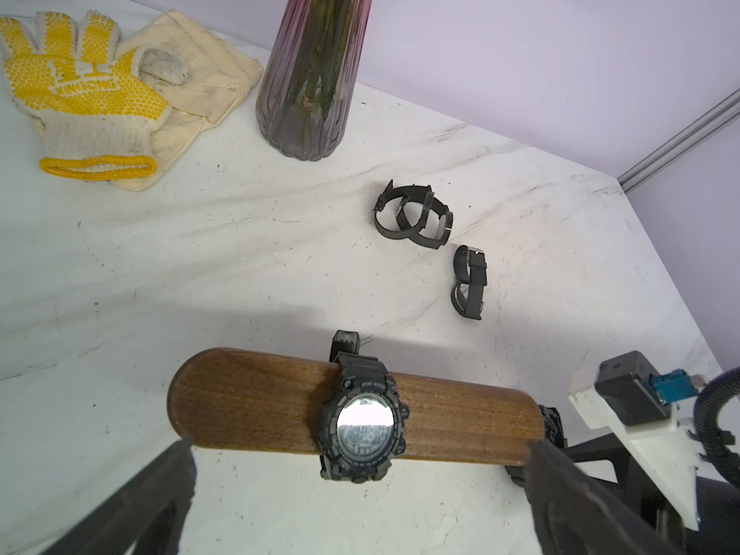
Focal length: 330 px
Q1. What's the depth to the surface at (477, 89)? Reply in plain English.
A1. The surface at (477, 89) has a depth from the camera of 557 millimeters.

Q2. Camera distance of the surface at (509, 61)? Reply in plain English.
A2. Measured from the camera, the surface at (509, 61) is 525 millimeters away.

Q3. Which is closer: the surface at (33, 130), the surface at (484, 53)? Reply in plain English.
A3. In this photo, of the surface at (33, 130) and the surface at (484, 53), the one closer to the camera is the surface at (33, 130).

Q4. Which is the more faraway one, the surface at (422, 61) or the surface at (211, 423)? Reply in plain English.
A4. Out of the surface at (422, 61) and the surface at (211, 423), the one further from the camera is the surface at (422, 61).

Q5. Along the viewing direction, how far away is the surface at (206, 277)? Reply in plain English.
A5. The surface at (206, 277) has a depth from the camera of 285 millimeters.

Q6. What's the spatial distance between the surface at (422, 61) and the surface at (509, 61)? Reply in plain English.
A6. Taking depth into account, the surface at (422, 61) and the surface at (509, 61) are 141 millimeters apart.

